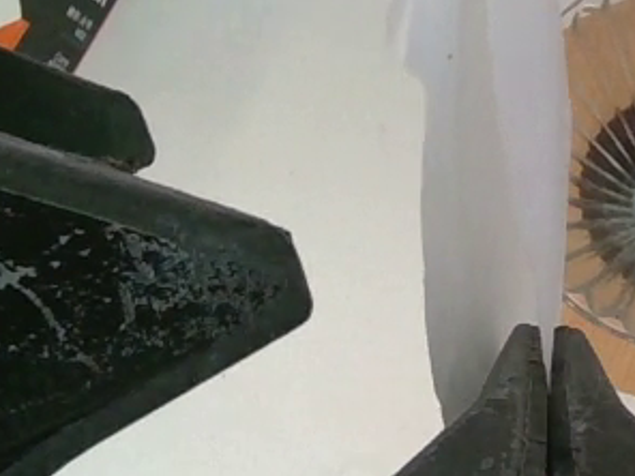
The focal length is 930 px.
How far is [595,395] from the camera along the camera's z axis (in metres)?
0.10

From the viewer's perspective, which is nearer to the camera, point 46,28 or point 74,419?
point 74,419

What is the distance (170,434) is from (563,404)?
350 mm

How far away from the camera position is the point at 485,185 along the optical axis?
0.15 metres

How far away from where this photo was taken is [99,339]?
103 millimetres

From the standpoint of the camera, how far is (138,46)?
471 mm

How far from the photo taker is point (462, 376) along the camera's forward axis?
14.2 centimetres

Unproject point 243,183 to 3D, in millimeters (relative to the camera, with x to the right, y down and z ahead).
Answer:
(-31, -25, 444)

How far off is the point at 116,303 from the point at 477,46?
2.83 inches

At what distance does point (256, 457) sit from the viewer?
422 millimetres

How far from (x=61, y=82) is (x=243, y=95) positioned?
291 millimetres

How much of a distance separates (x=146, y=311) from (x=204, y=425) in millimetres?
336

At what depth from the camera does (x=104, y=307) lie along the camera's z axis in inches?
4.03

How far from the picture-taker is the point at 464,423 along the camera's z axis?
0.326ft

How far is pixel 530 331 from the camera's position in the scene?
132 millimetres

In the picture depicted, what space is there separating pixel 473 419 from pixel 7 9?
0.37m

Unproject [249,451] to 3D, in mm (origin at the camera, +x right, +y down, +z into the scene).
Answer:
(-27, 93, 423)

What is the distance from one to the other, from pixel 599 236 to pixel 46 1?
282 mm

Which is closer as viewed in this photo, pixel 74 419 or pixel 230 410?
pixel 74 419

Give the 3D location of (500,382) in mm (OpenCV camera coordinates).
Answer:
(22, 18, 112)
